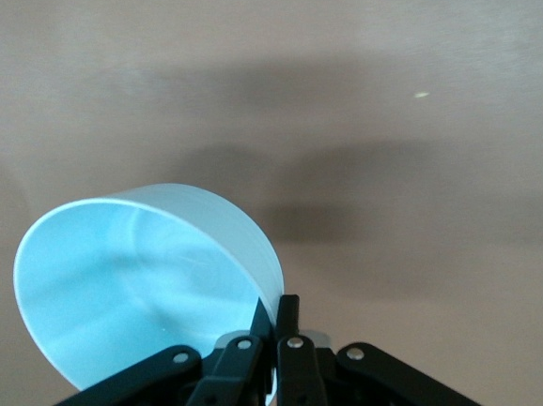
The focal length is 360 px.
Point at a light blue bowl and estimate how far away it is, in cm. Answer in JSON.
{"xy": [128, 275], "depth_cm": 18.2}
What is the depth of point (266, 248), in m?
0.156
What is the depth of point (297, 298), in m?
0.156
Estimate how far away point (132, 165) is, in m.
0.282
